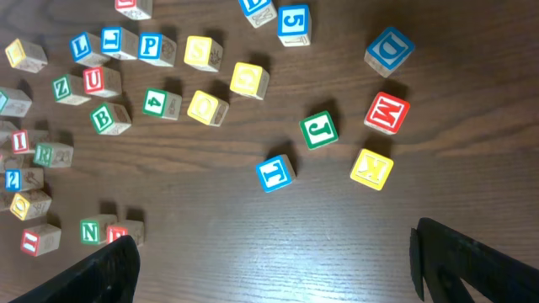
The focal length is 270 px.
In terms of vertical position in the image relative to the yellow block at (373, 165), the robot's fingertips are further down.
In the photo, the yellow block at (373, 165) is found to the right of the gripper.
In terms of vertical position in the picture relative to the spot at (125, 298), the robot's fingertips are further up.
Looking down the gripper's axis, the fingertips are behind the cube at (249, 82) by 0.21 meters.
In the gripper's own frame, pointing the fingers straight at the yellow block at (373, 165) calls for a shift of 0.10 meters to the right and 0.05 meters down.
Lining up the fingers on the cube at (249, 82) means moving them 0.02 meters to the left and 0.02 meters up.
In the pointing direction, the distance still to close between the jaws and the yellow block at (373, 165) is 0.15 meters.
